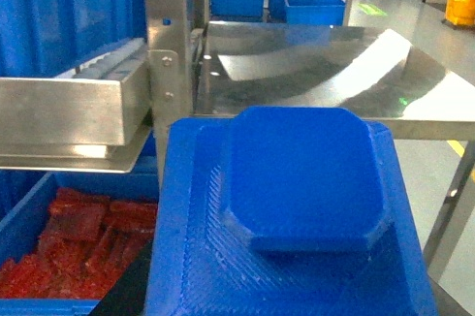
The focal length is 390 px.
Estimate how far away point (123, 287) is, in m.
0.071
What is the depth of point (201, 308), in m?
0.057
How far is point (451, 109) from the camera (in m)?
0.689
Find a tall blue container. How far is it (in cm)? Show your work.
Position in the image: (287, 267)
Opposite edges: (155, 239), (417, 239)
Size in pixels = 417 - 155 = 262 px
Actual size ≈ 4.4 cm
Distance = focal length × actual size / size in pixels = 390 × 4.4 / 262 = 6.5 cm
